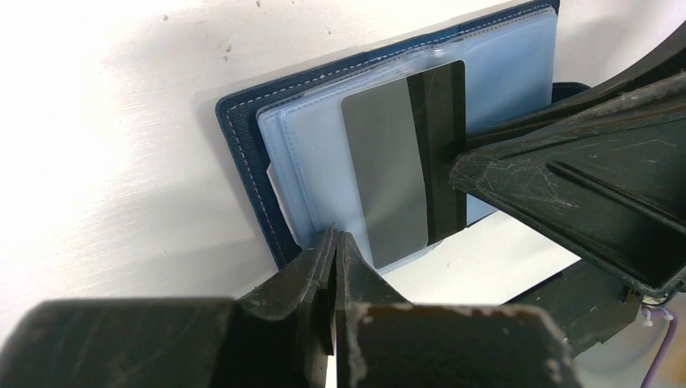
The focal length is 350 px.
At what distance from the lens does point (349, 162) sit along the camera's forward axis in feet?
0.45

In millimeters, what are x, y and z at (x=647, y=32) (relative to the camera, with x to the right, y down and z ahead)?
(174, -96, 202)

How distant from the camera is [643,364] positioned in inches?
17.74

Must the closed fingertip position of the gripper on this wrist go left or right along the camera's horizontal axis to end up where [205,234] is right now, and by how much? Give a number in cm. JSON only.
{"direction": "left", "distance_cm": 4.9}

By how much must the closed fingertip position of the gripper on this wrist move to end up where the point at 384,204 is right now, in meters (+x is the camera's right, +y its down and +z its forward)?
(0.021, -0.014, 0.002)

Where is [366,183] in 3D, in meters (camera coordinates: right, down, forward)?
(0.007, -0.006, 0.143)

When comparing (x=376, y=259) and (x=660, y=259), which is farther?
(x=376, y=259)

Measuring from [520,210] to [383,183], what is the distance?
5.4 cm

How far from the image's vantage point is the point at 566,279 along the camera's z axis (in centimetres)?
27.6

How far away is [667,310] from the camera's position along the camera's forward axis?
406 mm

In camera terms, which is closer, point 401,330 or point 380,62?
point 401,330

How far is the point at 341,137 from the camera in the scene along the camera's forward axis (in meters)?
0.13

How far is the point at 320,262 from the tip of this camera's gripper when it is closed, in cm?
4.7

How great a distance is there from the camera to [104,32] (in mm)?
97

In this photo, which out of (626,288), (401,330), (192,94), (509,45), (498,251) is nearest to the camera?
(401,330)

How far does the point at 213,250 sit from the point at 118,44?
2.95 inches

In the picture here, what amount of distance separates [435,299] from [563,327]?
6.82 inches

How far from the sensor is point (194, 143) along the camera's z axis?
118 mm

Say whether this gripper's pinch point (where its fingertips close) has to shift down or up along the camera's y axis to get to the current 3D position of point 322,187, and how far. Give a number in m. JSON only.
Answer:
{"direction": "up", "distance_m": 0.021}

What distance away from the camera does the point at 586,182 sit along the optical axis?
0.12 metres

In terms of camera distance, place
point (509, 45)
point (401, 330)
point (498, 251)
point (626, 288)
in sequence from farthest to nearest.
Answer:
1. point (626, 288)
2. point (498, 251)
3. point (509, 45)
4. point (401, 330)

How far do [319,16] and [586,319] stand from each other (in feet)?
1.16

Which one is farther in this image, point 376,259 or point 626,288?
point 626,288

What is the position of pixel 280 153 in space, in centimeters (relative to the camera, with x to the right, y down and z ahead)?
(-2.4, -1.6, 12.3)

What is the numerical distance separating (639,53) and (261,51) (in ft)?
0.74

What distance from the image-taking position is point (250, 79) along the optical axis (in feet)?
0.39

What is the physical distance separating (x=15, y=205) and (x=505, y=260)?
241 mm
